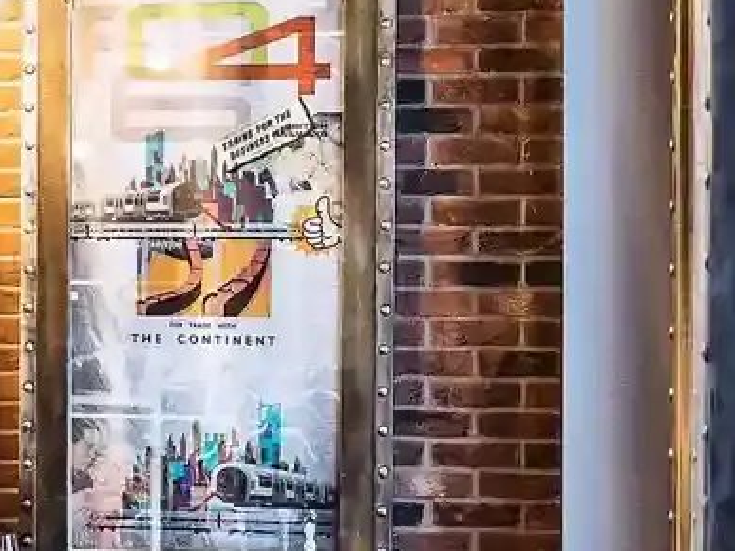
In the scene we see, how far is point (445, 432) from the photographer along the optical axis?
5.64 metres

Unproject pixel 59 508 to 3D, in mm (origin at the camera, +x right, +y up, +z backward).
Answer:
(-789, -601, -5682)

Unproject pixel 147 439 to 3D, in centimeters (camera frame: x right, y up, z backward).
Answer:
(-56, -42, -567)

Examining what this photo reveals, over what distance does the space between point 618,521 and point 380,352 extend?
99 centimetres

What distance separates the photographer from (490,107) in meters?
5.62

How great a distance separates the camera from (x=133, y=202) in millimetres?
5659

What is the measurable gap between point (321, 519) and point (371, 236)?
28.4 inches

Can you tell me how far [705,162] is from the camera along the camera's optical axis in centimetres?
254

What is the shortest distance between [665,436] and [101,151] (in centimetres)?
172

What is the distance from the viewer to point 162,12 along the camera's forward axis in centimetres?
563

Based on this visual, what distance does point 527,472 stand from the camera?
18.5ft

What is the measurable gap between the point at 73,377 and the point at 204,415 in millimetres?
354

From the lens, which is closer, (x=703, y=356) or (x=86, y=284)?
(x=703, y=356)

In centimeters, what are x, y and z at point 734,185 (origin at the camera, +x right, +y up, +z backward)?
(34, 8, -214)

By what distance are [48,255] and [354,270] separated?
0.78 metres

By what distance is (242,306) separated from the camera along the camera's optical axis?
564cm

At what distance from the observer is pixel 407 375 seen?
18.5 feet

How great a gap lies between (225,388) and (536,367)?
774mm

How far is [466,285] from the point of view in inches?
222
